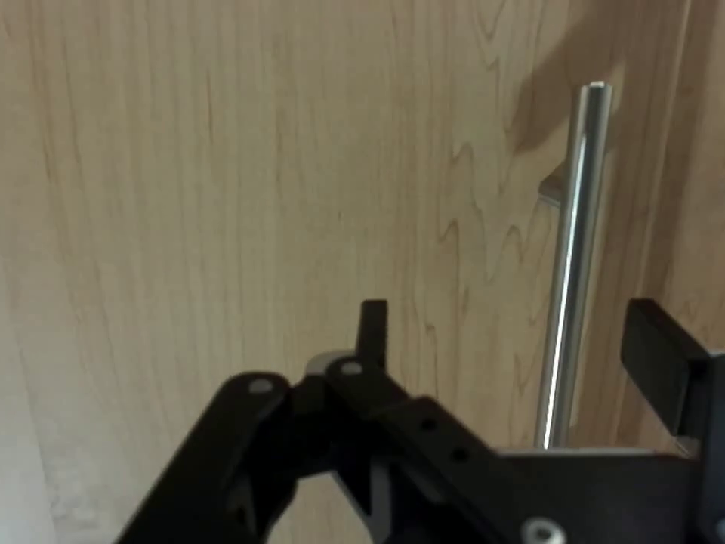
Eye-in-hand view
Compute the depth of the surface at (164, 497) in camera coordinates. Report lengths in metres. 0.086 m.
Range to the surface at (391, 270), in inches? 9.0 in.
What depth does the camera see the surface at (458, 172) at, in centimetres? 21.7 cm.
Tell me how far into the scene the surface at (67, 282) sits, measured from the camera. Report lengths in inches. 8.7 in.
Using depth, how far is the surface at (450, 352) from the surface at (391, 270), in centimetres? 4.7 cm.
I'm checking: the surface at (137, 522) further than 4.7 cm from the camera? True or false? True.
